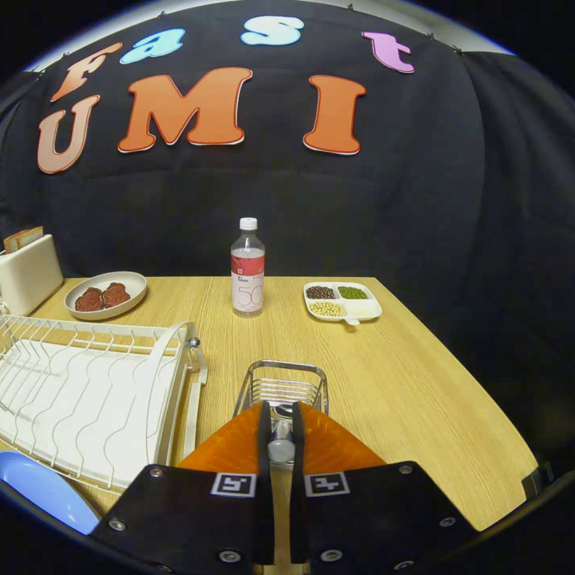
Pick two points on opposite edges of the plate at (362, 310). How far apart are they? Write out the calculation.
Actual span: about 14.9 cm
Edges: (304, 301), (379, 304)
Span in the image = sqrt((379 - 304)^2 + (304 - 301)^2) = 75 px
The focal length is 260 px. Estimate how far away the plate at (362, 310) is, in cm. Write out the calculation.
Depth = focal length * actual span / span in the image = 260 * 14.9 / 75 = 51.7 cm
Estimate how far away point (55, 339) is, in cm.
33.1
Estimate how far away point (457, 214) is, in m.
0.601
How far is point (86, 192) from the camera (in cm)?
54.8
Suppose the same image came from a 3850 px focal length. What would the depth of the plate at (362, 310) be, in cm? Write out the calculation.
Depth = focal length * actual span / span in the image = 3850 * 14.9 / 75 = 764.9 cm
